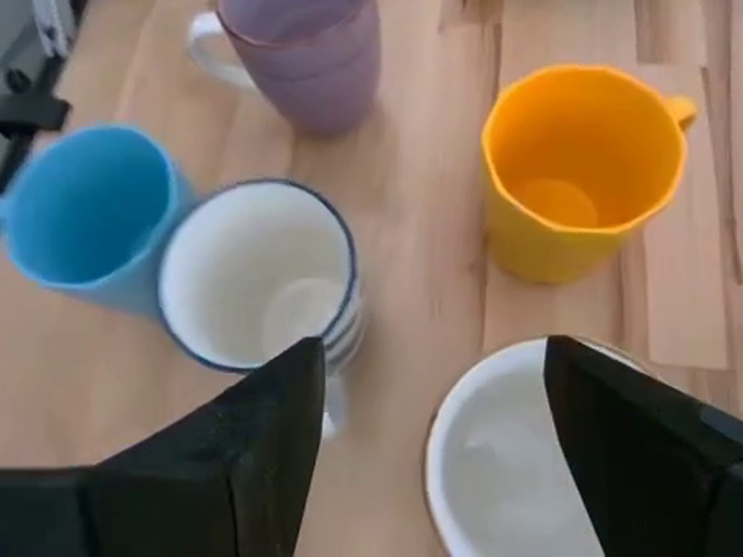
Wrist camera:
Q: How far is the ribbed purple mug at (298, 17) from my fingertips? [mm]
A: 261 mm.
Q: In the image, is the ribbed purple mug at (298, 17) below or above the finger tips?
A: Above.
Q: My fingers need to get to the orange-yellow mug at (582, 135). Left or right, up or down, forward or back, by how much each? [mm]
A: 93 mm right, 20 mm up, 197 mm forward.
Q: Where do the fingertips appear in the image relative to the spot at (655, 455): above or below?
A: Above.
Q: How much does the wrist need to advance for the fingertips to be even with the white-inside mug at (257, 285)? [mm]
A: 167 mm.
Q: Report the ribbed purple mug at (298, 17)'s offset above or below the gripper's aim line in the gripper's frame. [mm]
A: 82 mm up.
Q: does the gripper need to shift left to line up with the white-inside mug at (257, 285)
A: Yep.
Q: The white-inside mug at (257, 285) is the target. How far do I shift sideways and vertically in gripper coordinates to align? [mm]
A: 82 mm left, 54 mm down.
